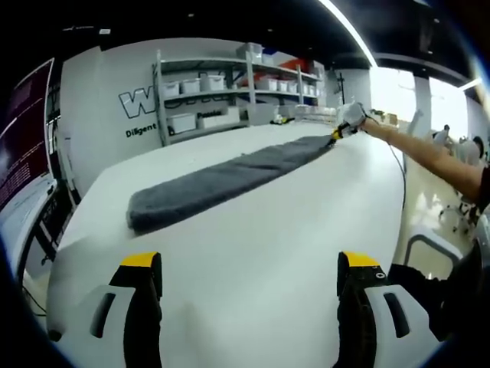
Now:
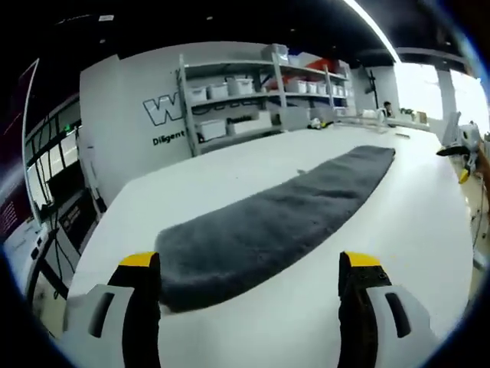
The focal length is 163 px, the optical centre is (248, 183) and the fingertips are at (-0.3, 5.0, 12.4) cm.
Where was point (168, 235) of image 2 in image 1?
[139, 195]
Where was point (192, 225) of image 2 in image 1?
[157, 188]
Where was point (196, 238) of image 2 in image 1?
[158, 193]
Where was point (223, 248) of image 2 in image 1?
[174, 198]
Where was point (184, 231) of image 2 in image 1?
[151, 191]
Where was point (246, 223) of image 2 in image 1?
[194, 185]
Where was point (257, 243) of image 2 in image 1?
[198, 195]
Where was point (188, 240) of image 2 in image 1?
[153, 195]
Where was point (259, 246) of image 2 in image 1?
[199, 197]
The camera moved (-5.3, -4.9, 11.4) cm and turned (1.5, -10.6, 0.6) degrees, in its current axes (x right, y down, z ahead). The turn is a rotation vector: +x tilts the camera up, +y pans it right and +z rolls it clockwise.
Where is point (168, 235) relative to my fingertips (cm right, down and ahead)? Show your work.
Match in image 1: (139, 195)
Lens distortion: too large to triangulate
Estimated depth ≈ 24.0 cm
Right of the camera ≈ -13.4 cm
Down from the camera ≈ 8.8 cm
Offset = (right, down, depth) − fingertips = (-13.4, 8.8, 24.0) − (-0.3, 5.0, 12.4) = (-13.1, 3.8, 11.6) cm
Would closing now pinch that exact spot? no
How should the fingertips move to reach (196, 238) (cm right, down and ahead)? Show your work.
Match in image 1: (158, 193)
Lens distortion: large, but it mostly cancels out here
Without the rotation = (158, 193) rotated by (-1.5, 10.6, -0.6) degrees = (194, 197)
Shift in y = 197 − 238 = -41 px
Pixels from centre = 197 − 183 = 14 px
Depth = (focal length × move down − pixels from centre × move ahead) ÷ shift = (163 × (-4.9) − 14 × 11.4) ÷ (-41) = (-798.7 − 159.6) ÷ (-41) = -958.3 ÷ (-41) = 23.4 cm
Right of the camera ≈ -8.1 cm
Down from the camera ≈ 8.5 cm
Offset = (right, down, depth) − fingertips = (-8.1, 8.5, 23.4) − (-0.3, 5.0, 12.4) = (-7.8, 3.5, 11.0) cm
Would closing now pinch that exact spot? no
